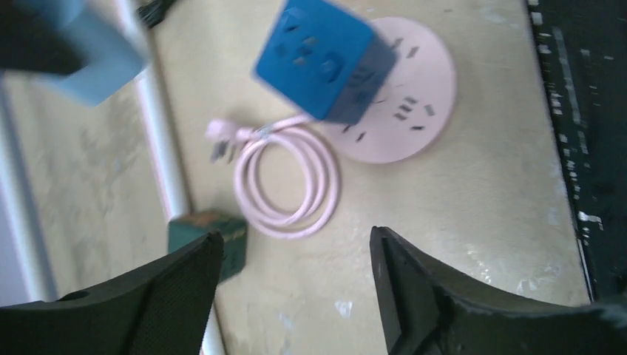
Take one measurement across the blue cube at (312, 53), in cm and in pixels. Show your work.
True size ≈ 7.6 cm
Opposite edges: (273, 30), (376, 92)
Size in pixels = √((376 - 273)² + (92 - 30)²) = 120 px
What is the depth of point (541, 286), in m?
0.218
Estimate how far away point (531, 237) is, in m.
0.217
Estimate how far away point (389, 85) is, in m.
0.220
